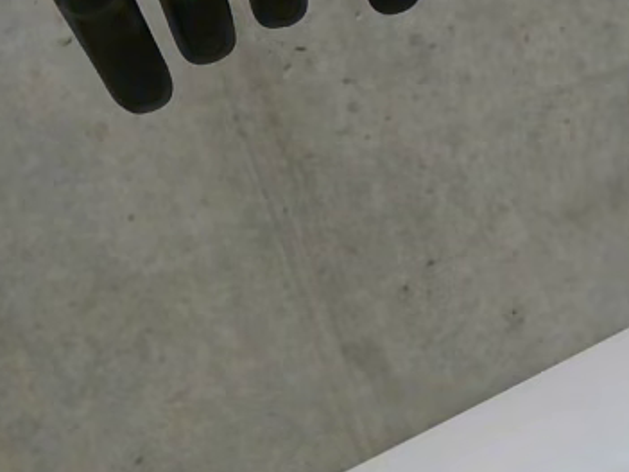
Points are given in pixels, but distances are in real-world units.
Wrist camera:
distance the spot at pixel column 515, row 216 to the spot at pixel column 40, row 410:
52.3 cm.
the spot at pixel column 520, row 130 camera distance:
79.0 cm.
3D distance between the spot at pixel column 513, row 320 and the spot at pixel column 294, row 70:
36.7 cm.
depth gap the spot at pixel column 475, row 210 vs the spot at pixel column 40, row 410:
10.6 cm.
